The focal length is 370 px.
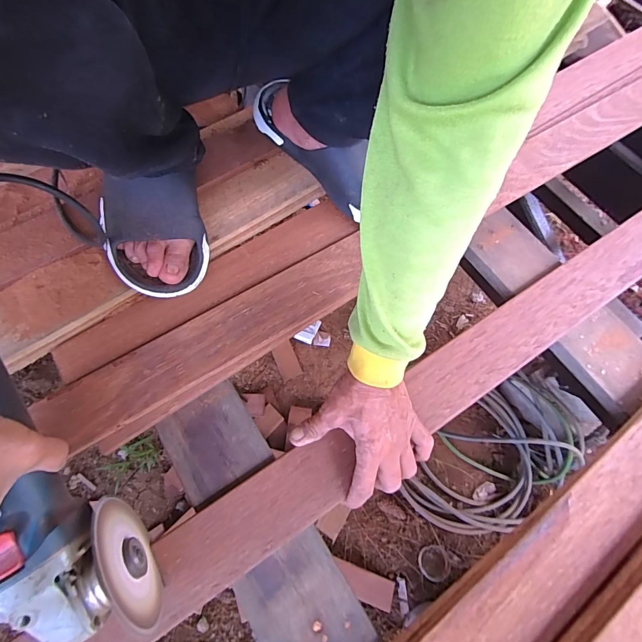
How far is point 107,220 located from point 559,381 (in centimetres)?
117.0

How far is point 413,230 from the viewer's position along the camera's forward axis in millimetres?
261

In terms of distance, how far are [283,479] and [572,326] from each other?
376 millimetres

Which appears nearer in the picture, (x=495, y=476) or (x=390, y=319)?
(x=390, y=319)

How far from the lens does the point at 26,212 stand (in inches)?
16.09

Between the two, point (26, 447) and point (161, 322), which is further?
point (161, 322)

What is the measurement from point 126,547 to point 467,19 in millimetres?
412

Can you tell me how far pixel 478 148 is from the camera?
22.3cm

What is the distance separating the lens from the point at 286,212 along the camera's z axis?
0.473 meters

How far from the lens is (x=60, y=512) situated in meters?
0.279

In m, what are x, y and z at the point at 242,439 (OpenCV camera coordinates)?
(-0.084, 0.122, 0.387)

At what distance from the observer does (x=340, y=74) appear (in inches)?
13.72

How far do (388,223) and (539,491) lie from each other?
1159 millimetres

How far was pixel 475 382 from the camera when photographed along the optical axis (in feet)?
1.396

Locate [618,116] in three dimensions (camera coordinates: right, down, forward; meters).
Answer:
(0.439, -0.309, 0.577)

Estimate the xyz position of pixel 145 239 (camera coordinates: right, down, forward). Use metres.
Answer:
(-0.191, -0.089, 0.377)

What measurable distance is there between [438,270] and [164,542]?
1.115 ft

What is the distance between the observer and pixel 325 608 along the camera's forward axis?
1.149 ft

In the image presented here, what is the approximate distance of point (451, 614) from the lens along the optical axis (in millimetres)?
340

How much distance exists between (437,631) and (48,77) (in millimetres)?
458

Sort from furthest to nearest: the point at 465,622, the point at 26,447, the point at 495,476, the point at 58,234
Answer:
the point at 495,476
the point at 58,234
the point at 465,622
the point at 26,447

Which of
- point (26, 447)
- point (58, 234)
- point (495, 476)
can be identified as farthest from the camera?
point (495, 476)

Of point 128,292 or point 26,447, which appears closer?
point 26,447
